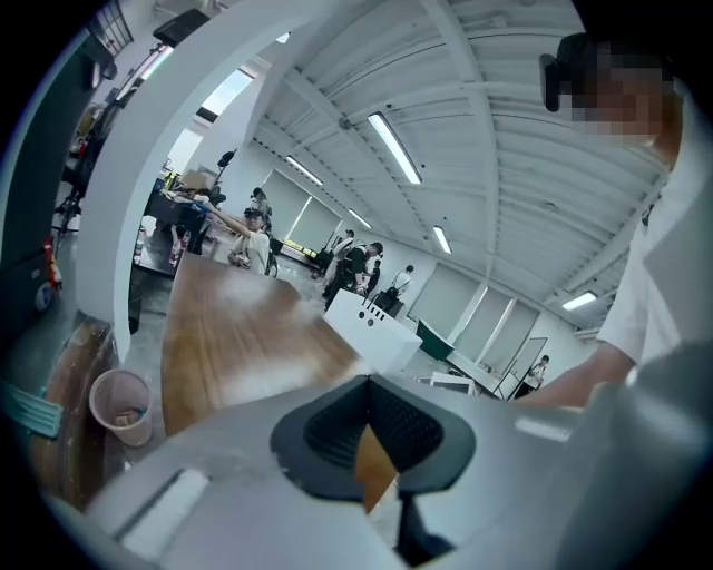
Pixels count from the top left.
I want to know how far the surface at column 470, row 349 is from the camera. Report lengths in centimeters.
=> 385.9 cm
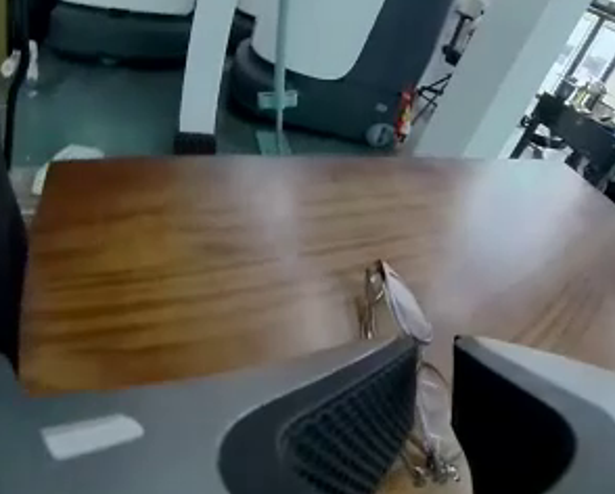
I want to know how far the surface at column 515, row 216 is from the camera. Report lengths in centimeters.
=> 36.5 cm
